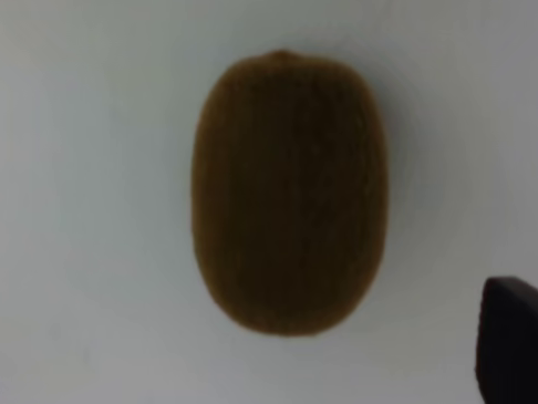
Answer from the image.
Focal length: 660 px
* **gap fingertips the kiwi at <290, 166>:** 61 millimeters
